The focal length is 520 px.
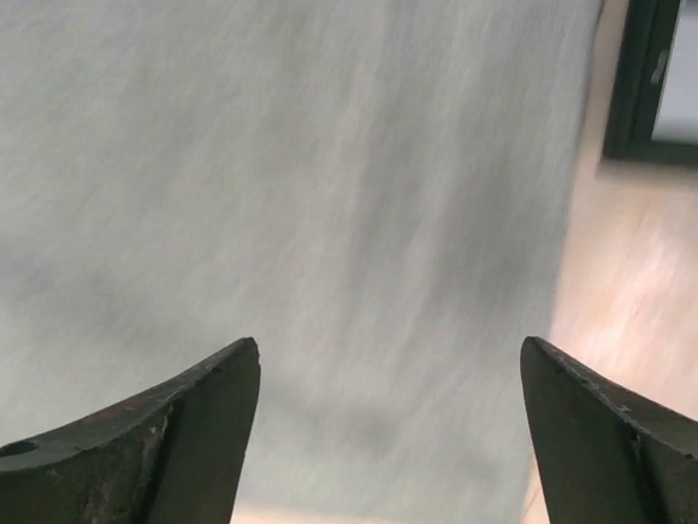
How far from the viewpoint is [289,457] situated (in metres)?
0.252

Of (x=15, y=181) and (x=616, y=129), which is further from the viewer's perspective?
(x=15, y=181)

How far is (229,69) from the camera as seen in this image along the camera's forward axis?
0.215m

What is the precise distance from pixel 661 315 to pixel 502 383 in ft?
0.225

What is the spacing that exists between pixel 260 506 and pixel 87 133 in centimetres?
19.4

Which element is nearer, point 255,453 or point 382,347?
point 382,347

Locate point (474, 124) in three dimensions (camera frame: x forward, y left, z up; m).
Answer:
(0.193, -0.048, 0.052)

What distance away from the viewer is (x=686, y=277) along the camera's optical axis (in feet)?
0.602

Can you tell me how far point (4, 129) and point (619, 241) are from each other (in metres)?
0.270

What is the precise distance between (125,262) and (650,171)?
0.729 ft

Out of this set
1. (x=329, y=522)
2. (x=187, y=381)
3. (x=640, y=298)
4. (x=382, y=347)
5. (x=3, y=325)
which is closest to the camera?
(x=187, y=381)

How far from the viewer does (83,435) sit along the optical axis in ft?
0.270

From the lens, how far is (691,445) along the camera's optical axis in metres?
0.070

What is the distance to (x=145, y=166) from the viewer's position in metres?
0.236

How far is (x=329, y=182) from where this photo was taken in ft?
0.704

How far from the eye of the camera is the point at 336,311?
0.745 feet

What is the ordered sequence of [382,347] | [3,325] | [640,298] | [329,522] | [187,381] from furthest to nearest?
1. [3,325]
2. [329,522]
3. [382,347]
4. [640,298]
5. [187,381]

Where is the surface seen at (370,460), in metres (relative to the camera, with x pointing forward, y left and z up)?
(0.240, -0.010, -0.093)

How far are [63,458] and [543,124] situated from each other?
17.6 cm

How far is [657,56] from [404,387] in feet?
0.516

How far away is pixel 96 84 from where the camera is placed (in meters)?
0.234

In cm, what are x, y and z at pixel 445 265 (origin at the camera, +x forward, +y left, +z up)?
(20.9, -4.0, -0.2)

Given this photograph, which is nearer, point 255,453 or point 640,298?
point 640,298
